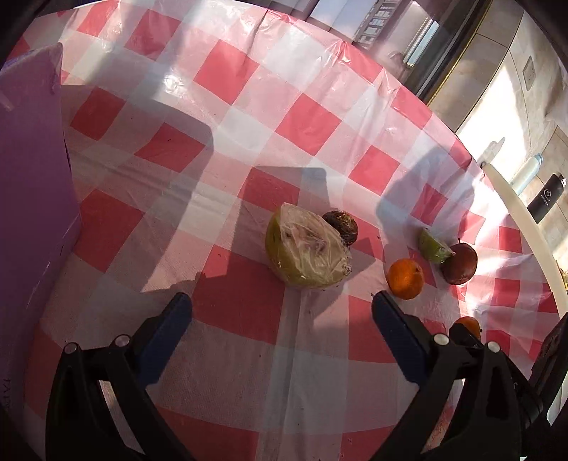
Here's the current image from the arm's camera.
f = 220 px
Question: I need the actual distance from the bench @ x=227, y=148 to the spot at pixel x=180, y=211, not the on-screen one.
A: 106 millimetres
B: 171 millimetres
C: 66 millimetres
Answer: A: 106 millimetres

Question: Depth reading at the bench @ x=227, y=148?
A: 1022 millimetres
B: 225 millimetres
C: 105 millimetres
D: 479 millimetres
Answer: B: 225 millimetres

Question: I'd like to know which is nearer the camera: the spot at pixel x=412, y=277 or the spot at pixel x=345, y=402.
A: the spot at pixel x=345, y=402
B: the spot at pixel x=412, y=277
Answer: A: the spot at pixel x=345, y=402

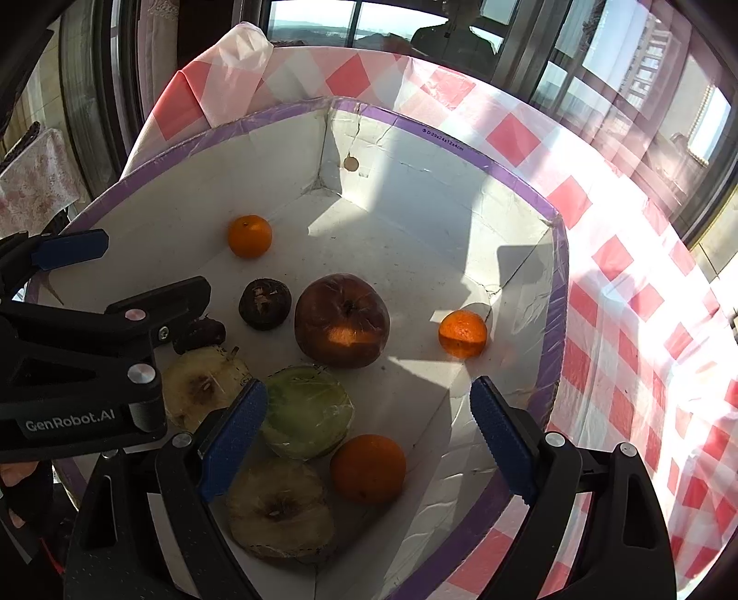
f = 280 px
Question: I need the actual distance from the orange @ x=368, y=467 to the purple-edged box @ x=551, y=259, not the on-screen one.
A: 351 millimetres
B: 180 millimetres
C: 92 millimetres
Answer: B: 180 millimetres

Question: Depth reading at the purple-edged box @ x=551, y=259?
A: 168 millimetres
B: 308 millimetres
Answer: A: 168 millimetres

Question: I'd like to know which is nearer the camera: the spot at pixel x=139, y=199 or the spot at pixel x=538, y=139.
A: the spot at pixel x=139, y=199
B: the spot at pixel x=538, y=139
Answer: A: the spot at pixel x=139, y=199

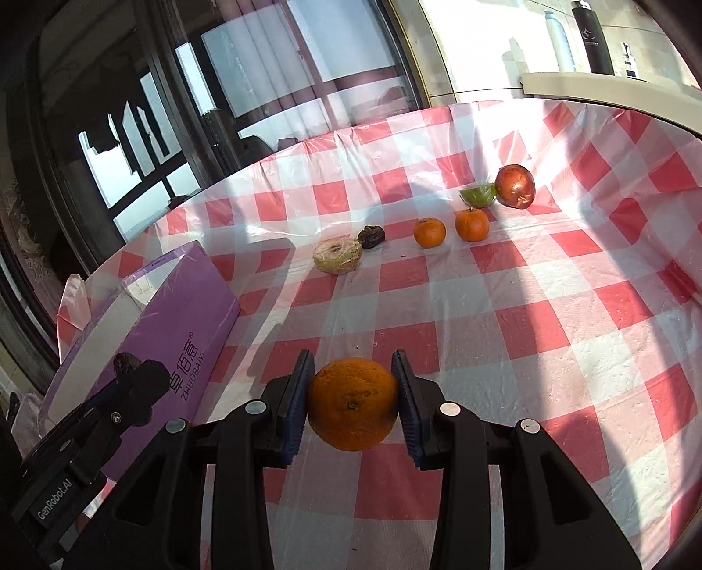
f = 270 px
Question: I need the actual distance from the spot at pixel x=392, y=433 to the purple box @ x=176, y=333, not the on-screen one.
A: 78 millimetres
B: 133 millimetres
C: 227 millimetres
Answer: C: 227 millimetres

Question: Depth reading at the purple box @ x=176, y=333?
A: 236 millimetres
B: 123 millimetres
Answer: A: 236 millimetres

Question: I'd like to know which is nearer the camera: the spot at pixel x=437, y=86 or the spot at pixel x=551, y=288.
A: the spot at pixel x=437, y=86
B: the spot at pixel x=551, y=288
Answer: B: the spot at pixel x=551, y=288

